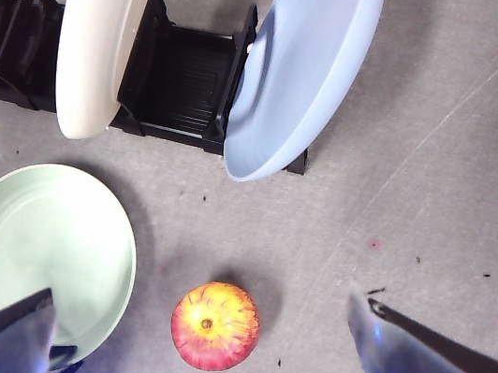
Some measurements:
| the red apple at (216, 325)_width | 6.9 cm. |
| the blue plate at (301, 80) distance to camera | 32.1 cm. |
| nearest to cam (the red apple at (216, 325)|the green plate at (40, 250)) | The red apple. |
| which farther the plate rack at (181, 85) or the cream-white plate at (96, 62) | The plate rack. |
